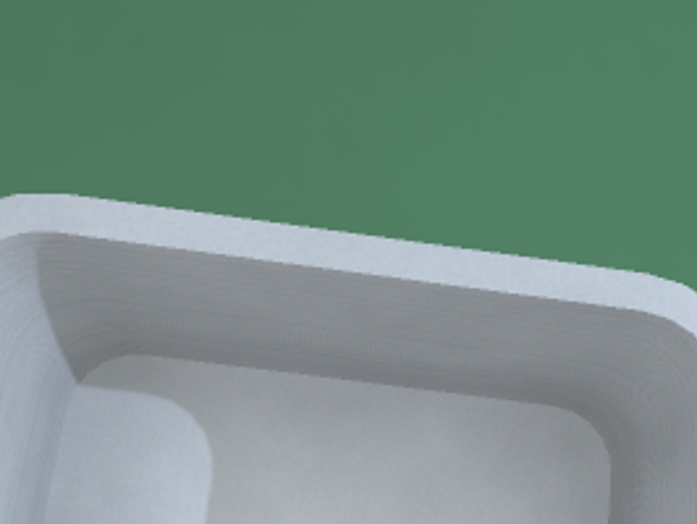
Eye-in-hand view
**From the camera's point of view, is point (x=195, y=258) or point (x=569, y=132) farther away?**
Point (x=569, y=132)

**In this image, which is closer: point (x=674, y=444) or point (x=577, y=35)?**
Point (x=674, y=444)

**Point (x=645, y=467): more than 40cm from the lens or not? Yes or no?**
No

